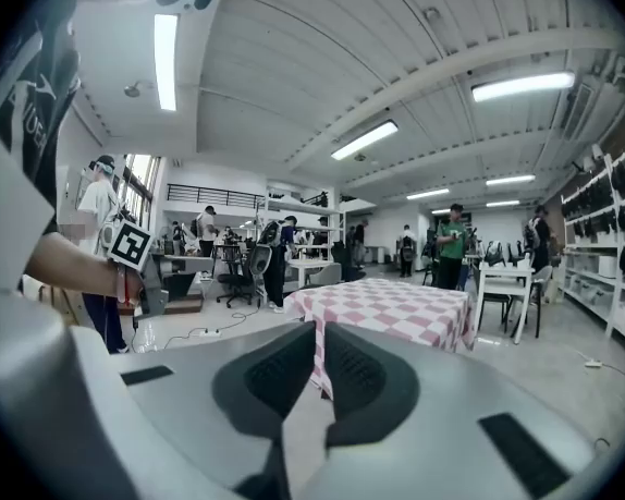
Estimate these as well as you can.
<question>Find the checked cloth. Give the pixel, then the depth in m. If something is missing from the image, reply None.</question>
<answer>(392,307), 0.6 metres</answer>
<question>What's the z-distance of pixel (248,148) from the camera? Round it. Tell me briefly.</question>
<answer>Depth: 2.8 metres.</answer>
